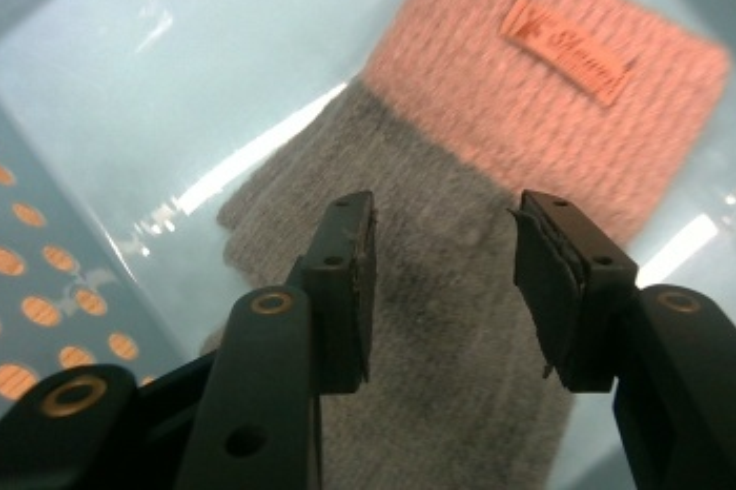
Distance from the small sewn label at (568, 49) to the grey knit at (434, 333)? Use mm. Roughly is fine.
Approximately 96 mm.
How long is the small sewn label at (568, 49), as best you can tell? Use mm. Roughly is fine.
Approximately 41 mm.
